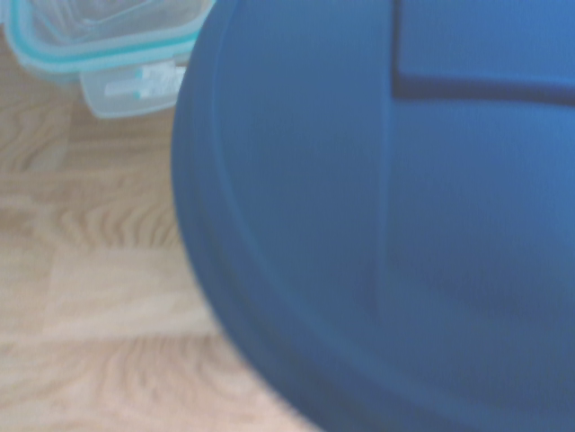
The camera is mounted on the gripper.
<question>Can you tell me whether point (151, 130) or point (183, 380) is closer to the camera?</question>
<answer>point (183, 380)</answer>
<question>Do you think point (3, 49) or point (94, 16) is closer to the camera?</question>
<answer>point (94, 16)</answer>
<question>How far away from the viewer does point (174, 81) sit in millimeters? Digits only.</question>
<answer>298</answer>
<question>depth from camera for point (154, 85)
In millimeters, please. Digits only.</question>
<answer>295</answer>
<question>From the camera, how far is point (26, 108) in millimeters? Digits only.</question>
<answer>342</answer>
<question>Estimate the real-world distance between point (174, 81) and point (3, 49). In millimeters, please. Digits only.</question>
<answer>141</answer>
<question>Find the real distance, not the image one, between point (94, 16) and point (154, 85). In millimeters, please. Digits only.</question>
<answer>50</answer>
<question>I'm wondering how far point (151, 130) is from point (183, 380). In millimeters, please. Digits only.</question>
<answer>148</answer>
